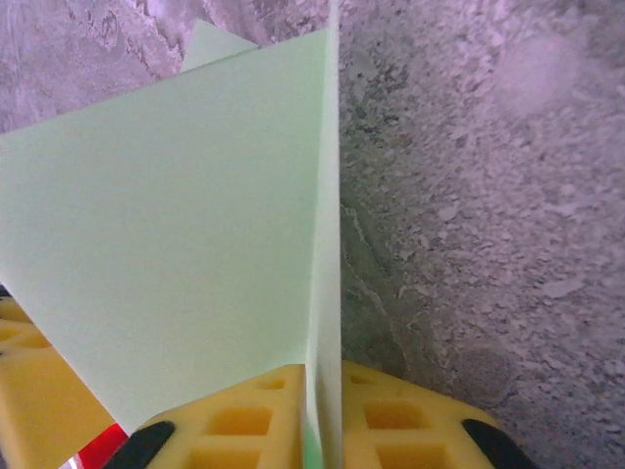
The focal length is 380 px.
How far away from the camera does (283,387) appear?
7.7 centimetres

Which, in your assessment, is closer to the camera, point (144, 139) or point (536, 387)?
point (536, 387)

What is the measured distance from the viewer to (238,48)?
0.370 ft

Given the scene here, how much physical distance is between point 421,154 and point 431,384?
0.050m

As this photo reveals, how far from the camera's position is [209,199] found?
9.6 cm

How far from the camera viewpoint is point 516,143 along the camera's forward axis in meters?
0.064

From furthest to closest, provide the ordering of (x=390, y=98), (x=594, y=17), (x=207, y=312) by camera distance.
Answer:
(x=207, y=312)
(x=390, y=98)
(x=594, y=17)

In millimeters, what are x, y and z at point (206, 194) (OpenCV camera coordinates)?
(-26, -10, 96)

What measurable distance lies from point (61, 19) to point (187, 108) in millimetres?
218

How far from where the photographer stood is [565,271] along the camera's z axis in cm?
6.1

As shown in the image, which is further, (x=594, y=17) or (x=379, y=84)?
(x=379, y=84)

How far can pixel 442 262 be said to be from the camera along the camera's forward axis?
77 millimetres

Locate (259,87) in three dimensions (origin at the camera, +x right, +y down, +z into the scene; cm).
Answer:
(-1.3, -3.5, 9.1)

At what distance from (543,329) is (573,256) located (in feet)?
0.045

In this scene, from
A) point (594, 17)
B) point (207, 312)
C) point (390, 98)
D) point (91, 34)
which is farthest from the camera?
point (91, 34)

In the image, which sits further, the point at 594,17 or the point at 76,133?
the point at 76,133

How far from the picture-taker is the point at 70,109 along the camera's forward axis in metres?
0.257

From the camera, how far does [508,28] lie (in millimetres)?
62

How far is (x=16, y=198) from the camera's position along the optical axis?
10.3 centimetres

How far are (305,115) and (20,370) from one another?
0.307ft

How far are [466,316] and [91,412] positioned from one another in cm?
10.0

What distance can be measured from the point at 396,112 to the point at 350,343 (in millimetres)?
58

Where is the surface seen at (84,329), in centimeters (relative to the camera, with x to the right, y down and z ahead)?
(-6.3, 2.6, 10.5)
